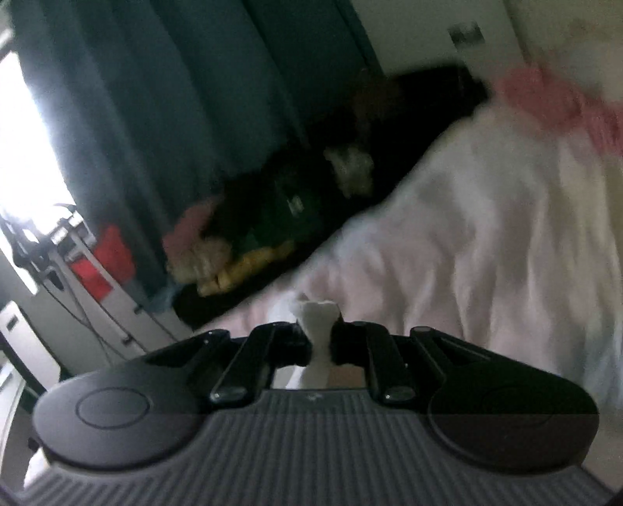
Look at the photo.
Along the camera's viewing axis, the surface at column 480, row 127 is 49.5 cm out.
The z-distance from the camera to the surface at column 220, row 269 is 96.2 cm.
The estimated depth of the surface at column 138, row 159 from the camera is 109.8 cm.
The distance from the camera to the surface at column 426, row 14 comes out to 96.9 cm.
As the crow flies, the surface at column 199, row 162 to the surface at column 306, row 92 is 64.0 cm.
